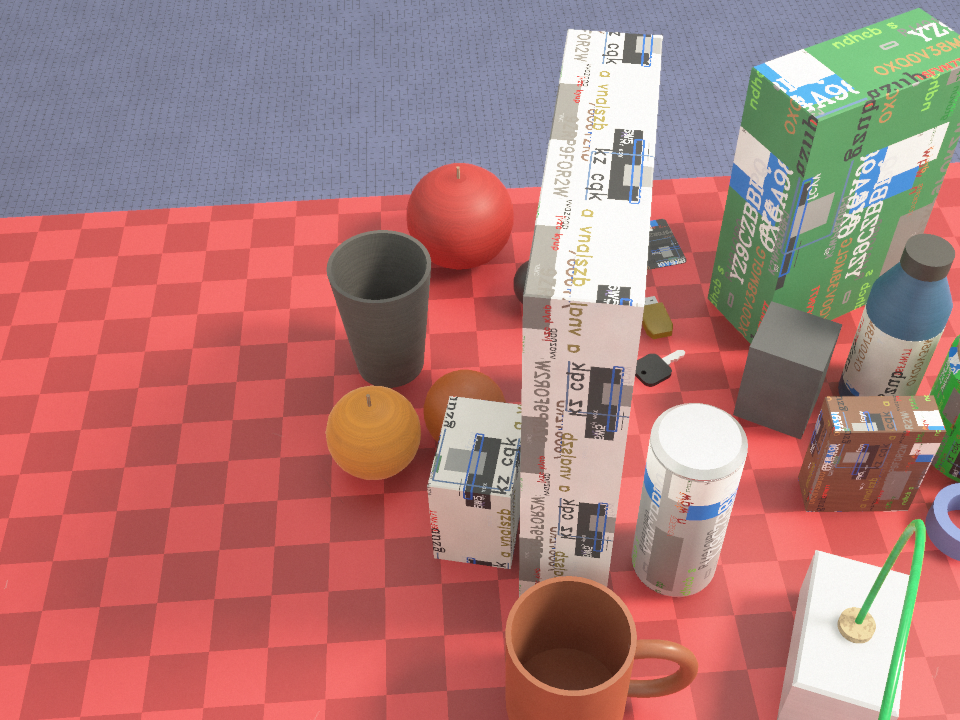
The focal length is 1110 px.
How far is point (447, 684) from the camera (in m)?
0.66
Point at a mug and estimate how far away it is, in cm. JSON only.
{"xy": [581, 654], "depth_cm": 66.7}
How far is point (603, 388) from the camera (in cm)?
50.3
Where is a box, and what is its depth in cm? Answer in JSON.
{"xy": [870, 453], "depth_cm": 68.5}
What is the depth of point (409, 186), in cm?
217.9
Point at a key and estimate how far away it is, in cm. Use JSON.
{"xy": [656, 367], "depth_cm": 81.4}
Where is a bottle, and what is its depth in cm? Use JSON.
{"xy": [901, 322], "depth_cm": 71.2}
